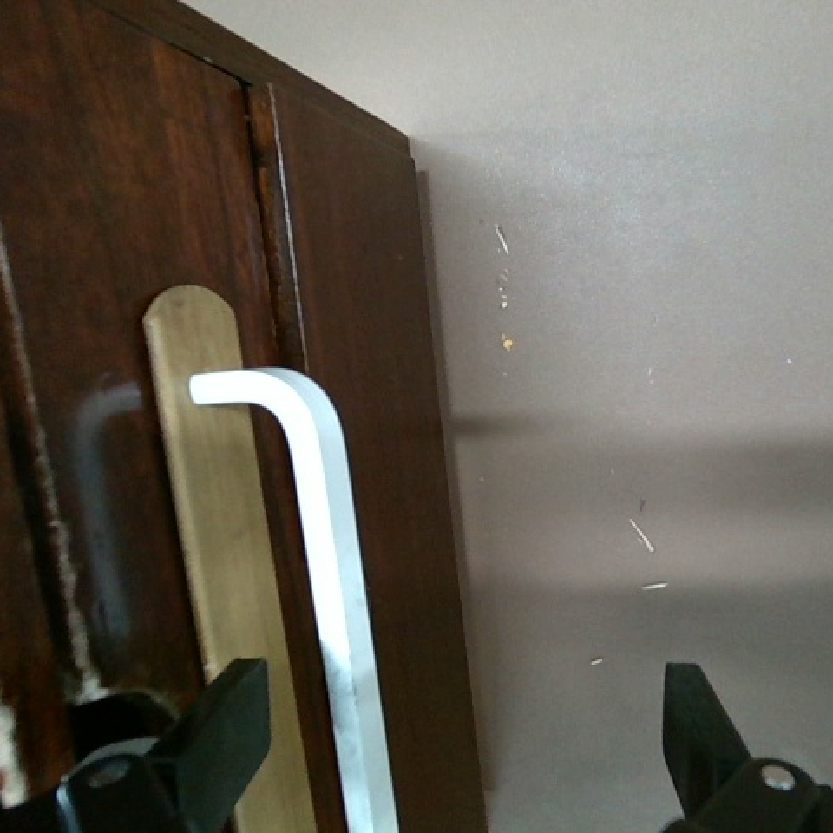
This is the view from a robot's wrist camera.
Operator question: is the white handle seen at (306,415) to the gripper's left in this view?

Yep.

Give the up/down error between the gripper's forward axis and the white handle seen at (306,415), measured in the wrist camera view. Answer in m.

0.065m up.

